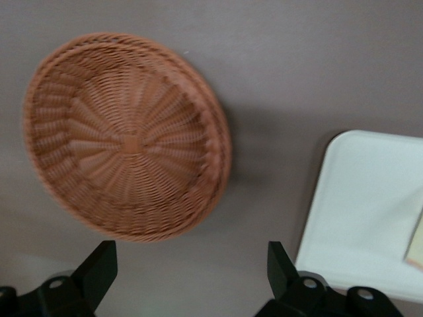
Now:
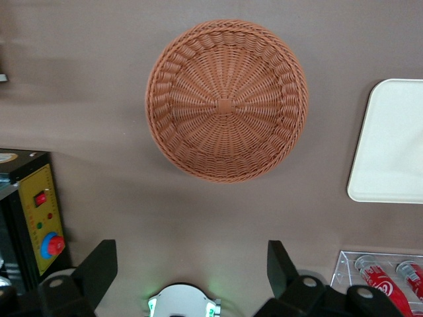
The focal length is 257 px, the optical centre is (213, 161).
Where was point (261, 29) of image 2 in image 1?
[162, 49]
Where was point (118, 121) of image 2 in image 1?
[11, 147]
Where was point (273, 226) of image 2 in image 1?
[202, 294]
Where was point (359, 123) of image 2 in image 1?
[313, 182]
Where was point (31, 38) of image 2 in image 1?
out of view
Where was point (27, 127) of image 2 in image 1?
out of view
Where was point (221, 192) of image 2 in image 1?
[137, 245]
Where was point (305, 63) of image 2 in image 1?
[239, 97]
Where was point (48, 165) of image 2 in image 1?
out of view
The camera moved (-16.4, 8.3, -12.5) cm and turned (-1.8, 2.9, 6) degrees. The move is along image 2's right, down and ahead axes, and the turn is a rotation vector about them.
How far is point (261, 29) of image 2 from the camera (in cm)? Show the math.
Same point in image 1: (162, 49)
Lens distortion: small
With the camera's turn undone = (162, 49) rotated by (1.8, -2.9, -6) degrees = (135, 45)
Disparity in x = 135 - 261 = -126 px
Pixels from centre = 135 - 213 = -78 px
Depth = (focal length × move right - pixels from centre × move ahead) / disparity = (257 × (-16.4) - (-78) × (-12.5)) / (-126) = (-4214.8 - 975) / (-126) = -5189.8 / (-126) = 41.2 cm
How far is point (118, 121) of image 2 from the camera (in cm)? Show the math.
Same point in image 1: (11, 147)
Lens distortion: small
With the camera's turn undone = (11, 147) rotated by (1.8, -2.9, -6) degrees = (-12, 161)
Disparity in x = -12 - 118 = -130 px
Pixels from centre = -12 - 213 = -225 px
Depth = (focal length × move right - pixels from centre × move ahead) / disparity = (257 × (-16.4) - (-225) × (-12.5)) / (-130) = (-4214.8 - 2812.5) / (-130) = -7027.3 / (-130) = 54.1 cm
